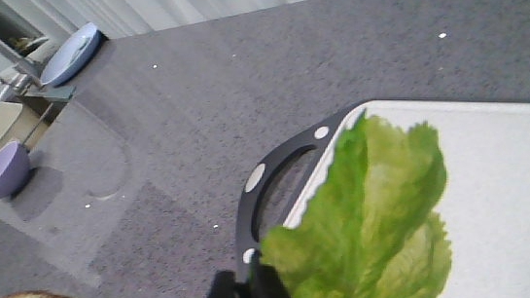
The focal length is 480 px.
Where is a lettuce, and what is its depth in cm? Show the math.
Location: (363, 266)
Endpoints: (317, 192), (443, 287)
Apparent span = √((443 - 317)² + (287 - 192)²) = 158 px
Physical span ≈ 4.9 cm
Depth = focal length · physical span / apparent span = 480 · 4.9 / 158 = 14.9 cm
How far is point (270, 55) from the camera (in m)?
0.678
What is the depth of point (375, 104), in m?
0.478
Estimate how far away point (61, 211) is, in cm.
80.7
